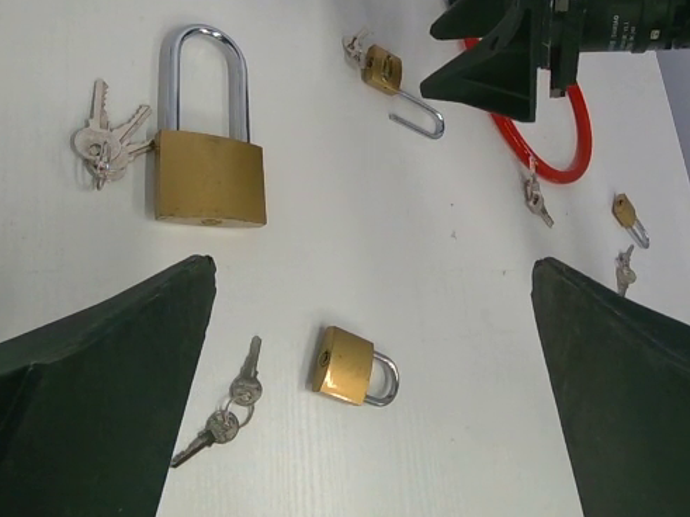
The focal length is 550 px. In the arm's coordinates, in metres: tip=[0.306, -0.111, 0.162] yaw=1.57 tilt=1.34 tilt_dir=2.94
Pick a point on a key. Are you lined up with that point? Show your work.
Key: pixel (219, 430)
Where the gripper would land if lowered straight down: (163, 331)
Offset right in the image ≈ 0.033 m
Offset up in the image ≈ -0.043 m
Image right, in the arm's axes = (cos(yaw), sin(yaw)) = (cos(1.57), sin(1.57)) = (0.001, 1.000)
Image up, in the arm's axes = (-sin(yaw), cos(yaw)) = (-1.000, 0.001)
Move = offset right * image right + offset up * image up = 0.033 * (0.001, 1.000) + (-0.043) * (-1.000, 0.001) = (0.043, 0.033) m
New position = tip + move = (0.306, -0.111) + (0.043, 0.033) = (0.349, -0.078) m
Distance to move = sqrt(0.043^2 + 0.033^2) = 0.054 m
Lined up (within 0.02 m)? 0.054 >= 0.02, so no
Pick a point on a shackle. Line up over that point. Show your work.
Shackle: pixel (238, 94)
Where the gripper would land if lowered straight down: (163, 331)
Offset right in the image ≈ 0.020 m
Offset up in the image ≈ 0.136 m
Image right, in the arm's axes = (cos(yaw), sin(yaw)) = (cos(1.57), sin(1.57)) = (0.001, 1.000)
Image up, in the arm's axes = (-sin(yaw), cos(yaw)) = (-1.000, 0.001)
Move = offset right * image right + offset up * image up = 0.020 * (0.001, 1.000) + 0.136 * (-1.000, 0.001) = (-0.136, 0.020) m
New position = tip + move = (0.306, -0.111) + (-0.136, 0.020) = (0.170, -0.091) m
Distance to move = sqrt((-0.136)^2 + 0.020^2) = 0.137 m
Lined up before the move (within 0.02 m)? 0.137 >= 0.02, so no
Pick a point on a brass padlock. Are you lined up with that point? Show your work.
Brass padlock: pixel (342, 375)
Where the gripper would land if lowered straight down: (163, 331)
Offset right in the image ≈ 0.096 m
Offset up in the image ≈ -0.016 m
Image right, in the arm's axes = (cos(yaw), sin(yaw)) = (cos(1.57), sin(1.57)) = (0.001, 1.000)
Image up, in the arm's axes = (-sin(yaw), cos(yaw)) = (-1.000, 0.001)
Move = offset right * image right + offset up * image up = 0.096 * (0.001, 1.000) + (-0.016) * (-1.000, 0.001) = (0.016, 0.096) m
New position = tip + move = (0.306, -0.111) + (0.016, 0.096) = (0.322, -0.015) m
Distance to move = sqrt(0.016^2 + 0.096^2) = 0.097 m
Lined up (within 0.02 m)? 0.097 >= 0.02, so no
